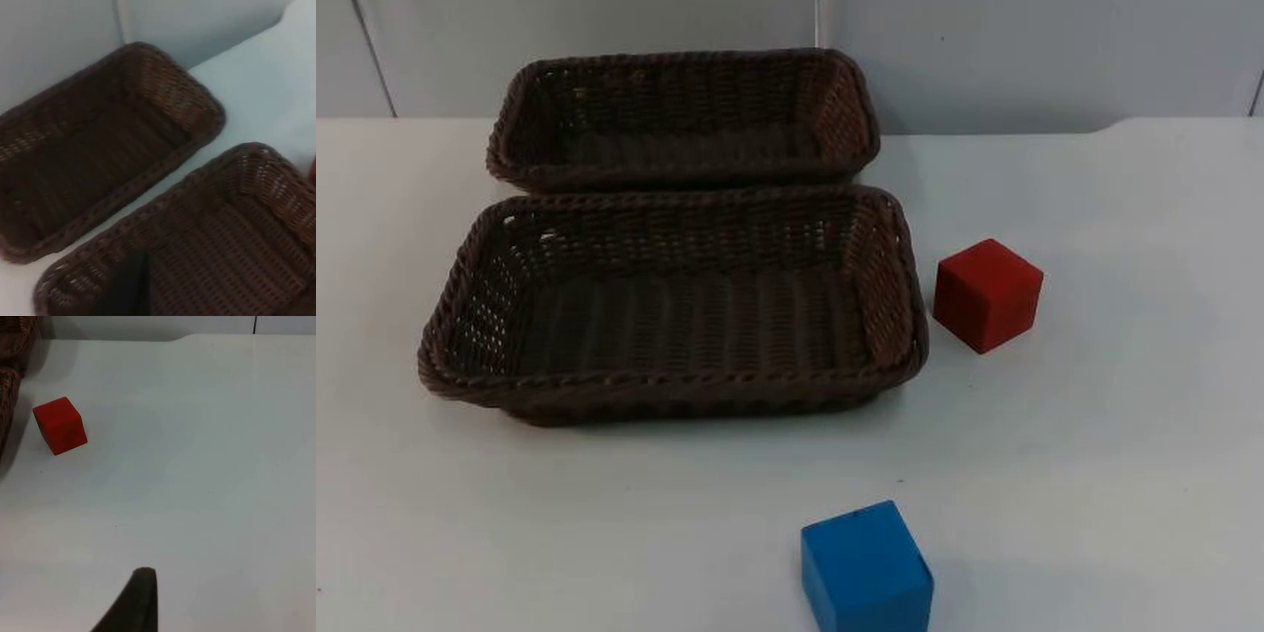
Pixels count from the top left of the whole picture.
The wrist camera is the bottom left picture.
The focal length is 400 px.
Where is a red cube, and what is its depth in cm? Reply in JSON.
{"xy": [60, 425], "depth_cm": 51.5}
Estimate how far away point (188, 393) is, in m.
0.626
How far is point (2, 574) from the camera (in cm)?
43.5
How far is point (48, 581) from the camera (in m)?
0.428
